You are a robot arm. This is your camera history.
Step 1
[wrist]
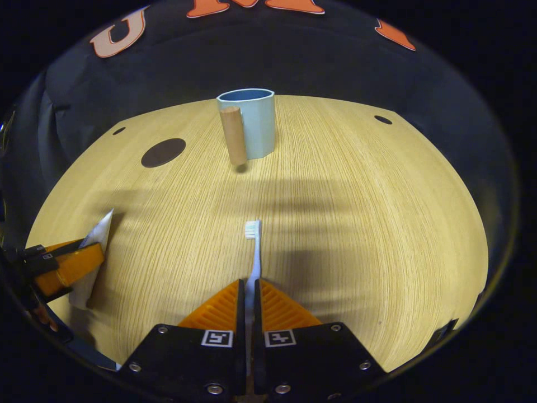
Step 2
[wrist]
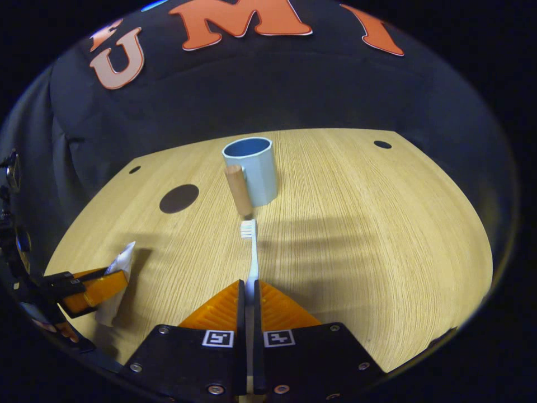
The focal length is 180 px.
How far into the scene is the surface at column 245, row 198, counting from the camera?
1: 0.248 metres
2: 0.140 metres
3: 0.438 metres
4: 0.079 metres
1: 0.248 metres
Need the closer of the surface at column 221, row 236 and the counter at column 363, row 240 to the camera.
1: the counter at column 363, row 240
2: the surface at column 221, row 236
1: the counter at column 363, row 240
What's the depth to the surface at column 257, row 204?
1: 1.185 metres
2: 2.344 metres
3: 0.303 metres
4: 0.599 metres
3: 0.303 metres
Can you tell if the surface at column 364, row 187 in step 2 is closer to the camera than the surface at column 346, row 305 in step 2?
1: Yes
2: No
2: No
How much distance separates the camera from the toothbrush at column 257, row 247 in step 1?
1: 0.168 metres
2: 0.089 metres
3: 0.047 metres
1: 0.168 metres
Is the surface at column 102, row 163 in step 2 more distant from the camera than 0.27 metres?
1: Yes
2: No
1: Yes
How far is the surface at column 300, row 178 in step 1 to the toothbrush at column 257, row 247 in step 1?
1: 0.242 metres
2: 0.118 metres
2: 0.118 metres
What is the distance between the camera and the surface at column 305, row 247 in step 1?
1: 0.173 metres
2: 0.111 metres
1: 0.173 metres
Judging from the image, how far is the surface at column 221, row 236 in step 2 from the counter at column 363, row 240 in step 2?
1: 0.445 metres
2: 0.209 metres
2: 0.209 metres
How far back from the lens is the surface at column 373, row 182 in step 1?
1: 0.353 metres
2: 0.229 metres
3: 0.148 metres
2: 0.229 metres
